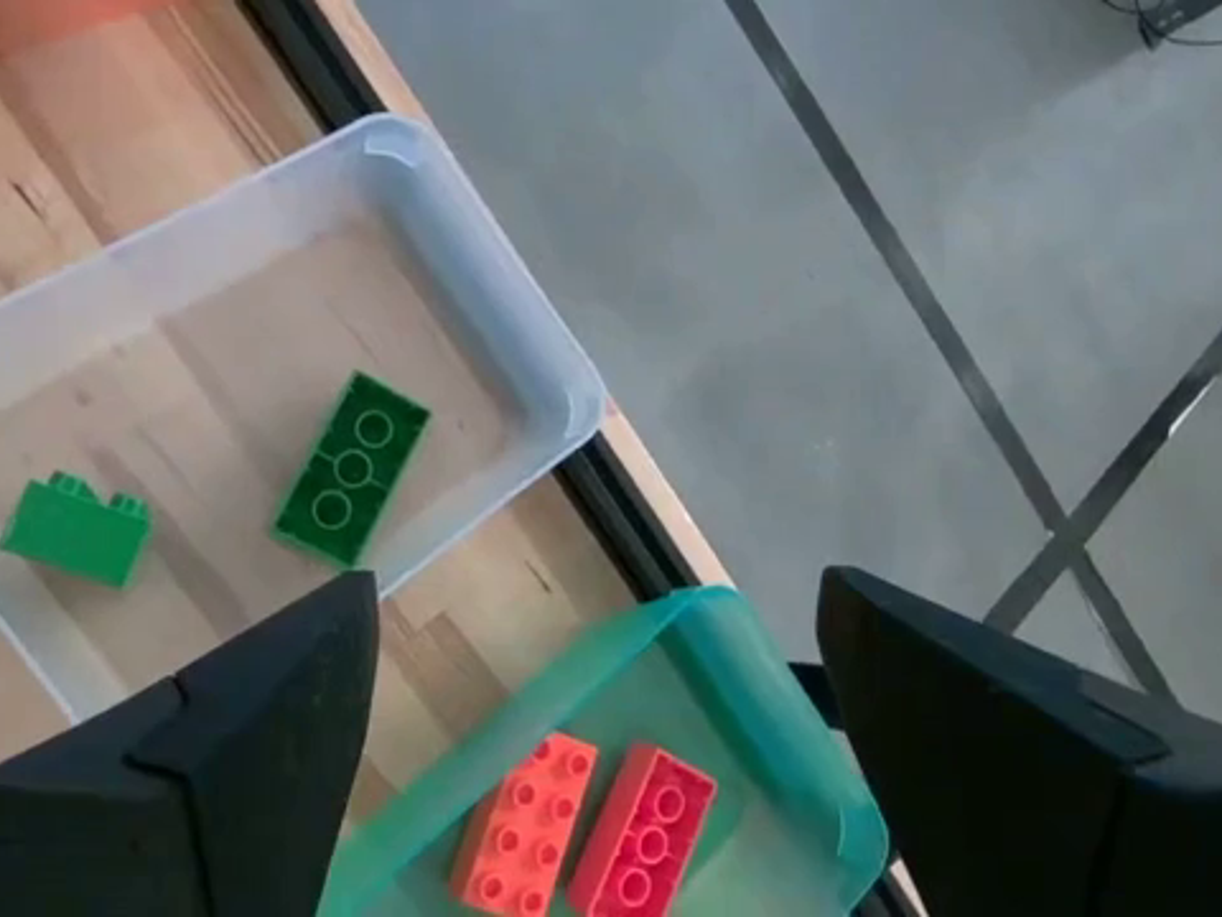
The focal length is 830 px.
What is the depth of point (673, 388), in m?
1.409
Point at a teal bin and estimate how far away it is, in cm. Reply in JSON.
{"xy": [675, 678], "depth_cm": 34.8}
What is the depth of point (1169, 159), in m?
2.188
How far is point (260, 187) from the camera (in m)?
0.257
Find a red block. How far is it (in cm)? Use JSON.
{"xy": [647, 829], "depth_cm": 30.9}
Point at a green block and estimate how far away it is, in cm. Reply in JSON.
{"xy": [347, 480], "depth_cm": 28.8}
